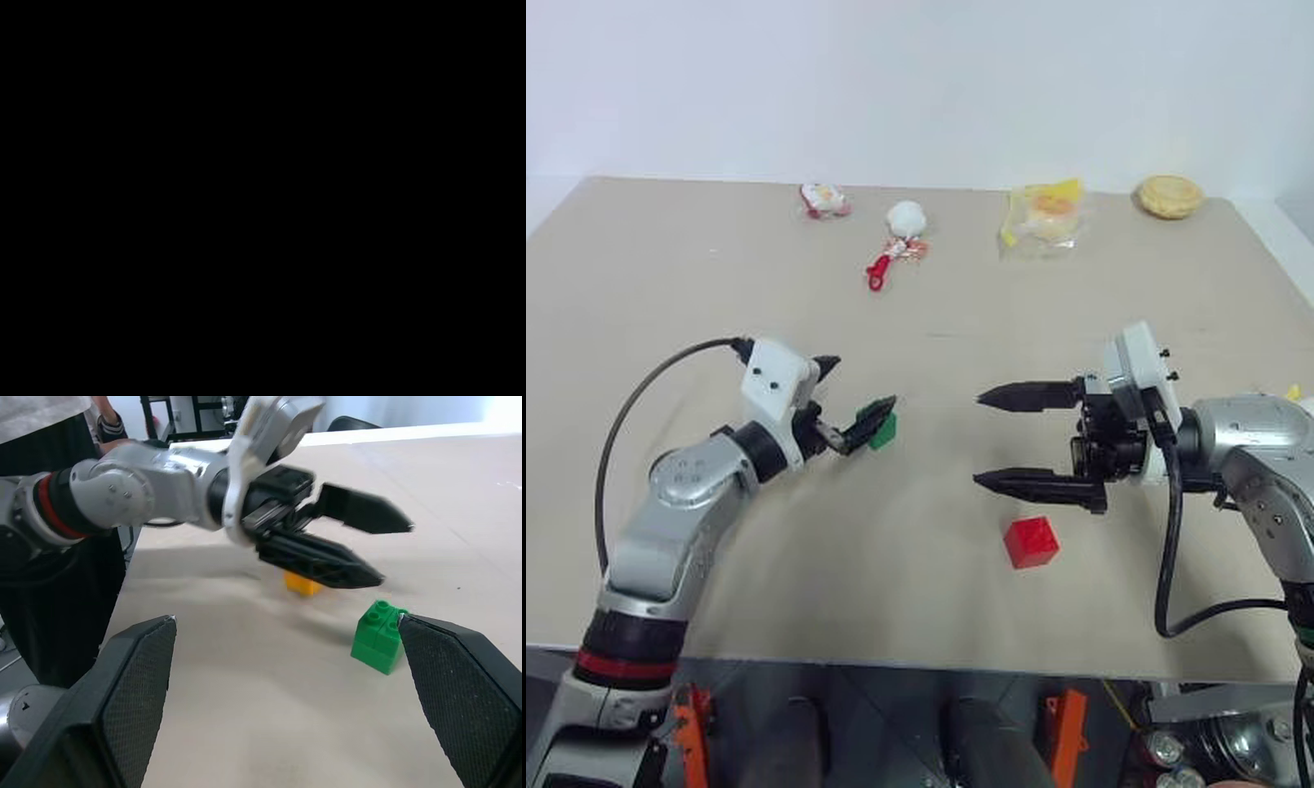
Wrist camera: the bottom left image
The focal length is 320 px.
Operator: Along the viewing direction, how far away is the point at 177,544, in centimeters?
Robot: 38.2 cm
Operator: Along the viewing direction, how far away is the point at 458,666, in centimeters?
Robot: 7.3 cm
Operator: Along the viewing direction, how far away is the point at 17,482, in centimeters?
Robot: 27.1 cm
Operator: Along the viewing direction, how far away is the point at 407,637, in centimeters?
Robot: 9.6 cm
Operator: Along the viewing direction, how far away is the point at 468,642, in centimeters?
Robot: 7.4 cm
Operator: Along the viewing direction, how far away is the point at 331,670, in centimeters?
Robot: 23.0 cm
